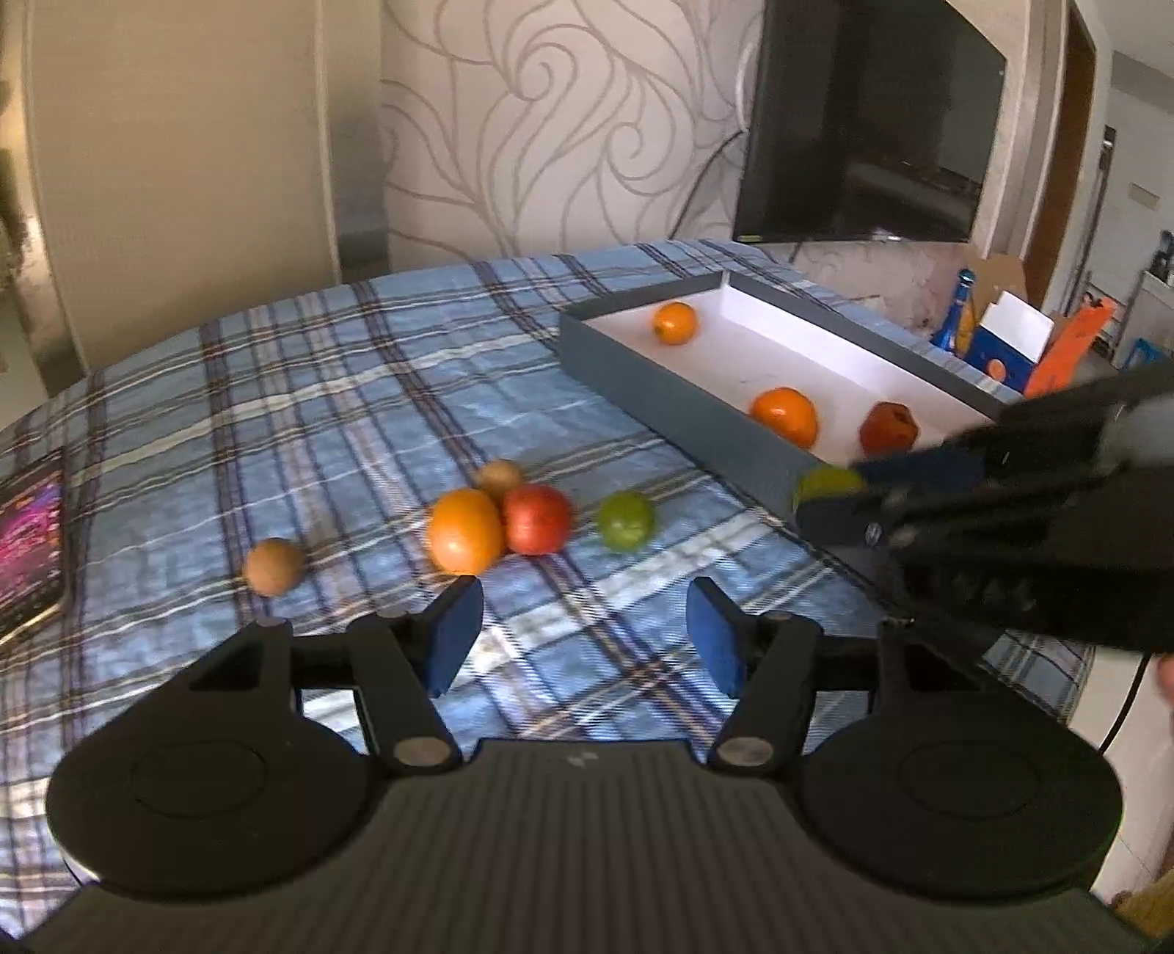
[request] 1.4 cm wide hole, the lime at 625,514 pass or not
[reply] no
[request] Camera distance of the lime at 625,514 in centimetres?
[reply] 22.6
